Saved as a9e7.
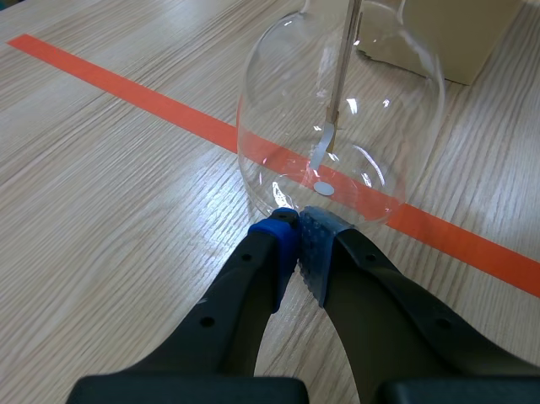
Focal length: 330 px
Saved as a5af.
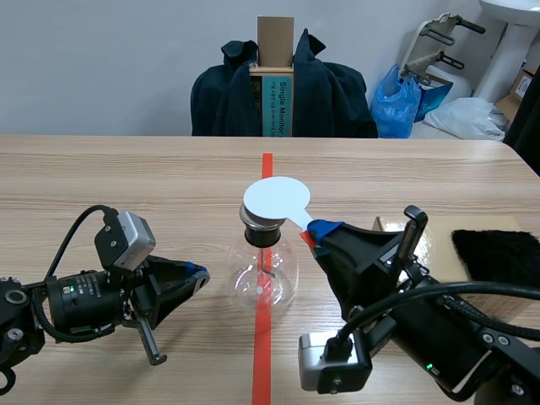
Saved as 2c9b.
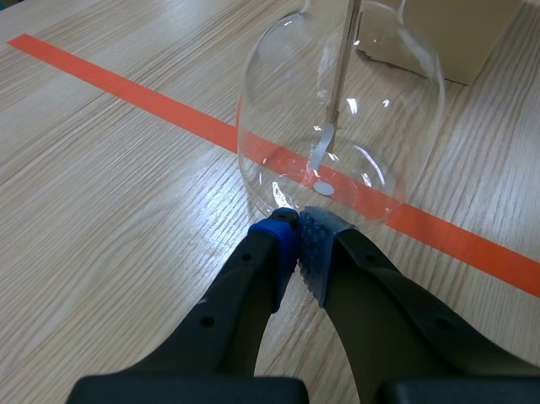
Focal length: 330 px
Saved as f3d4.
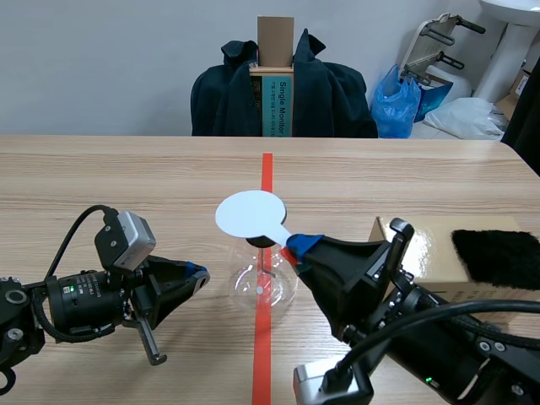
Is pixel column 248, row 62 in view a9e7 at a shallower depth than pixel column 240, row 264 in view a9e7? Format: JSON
{"result": false}

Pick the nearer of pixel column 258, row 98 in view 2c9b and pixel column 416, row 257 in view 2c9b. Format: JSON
{"result": "pixel column 416, row 257 in view 2c9b"}

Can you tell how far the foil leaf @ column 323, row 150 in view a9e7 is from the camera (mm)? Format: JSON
{"result_mm": 244}

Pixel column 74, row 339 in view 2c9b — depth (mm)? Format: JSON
{"result_mm": 151}

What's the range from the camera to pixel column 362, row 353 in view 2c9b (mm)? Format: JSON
{"result_mm": 104}

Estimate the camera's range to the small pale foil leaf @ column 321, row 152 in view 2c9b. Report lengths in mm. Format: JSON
{"result_mm": 231}

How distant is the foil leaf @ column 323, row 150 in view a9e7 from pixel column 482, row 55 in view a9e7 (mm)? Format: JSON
{"result_mm": 129}

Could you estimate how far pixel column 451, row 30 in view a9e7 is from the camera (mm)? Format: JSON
{"result_mm": 230}

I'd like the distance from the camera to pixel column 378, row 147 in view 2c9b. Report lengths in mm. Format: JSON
{"result_mm": 216}

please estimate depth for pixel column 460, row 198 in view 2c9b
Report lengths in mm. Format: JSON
{"result_mm": 193}

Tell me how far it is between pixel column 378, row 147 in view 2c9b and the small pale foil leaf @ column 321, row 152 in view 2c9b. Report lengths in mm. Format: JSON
{"result_mm": 38}

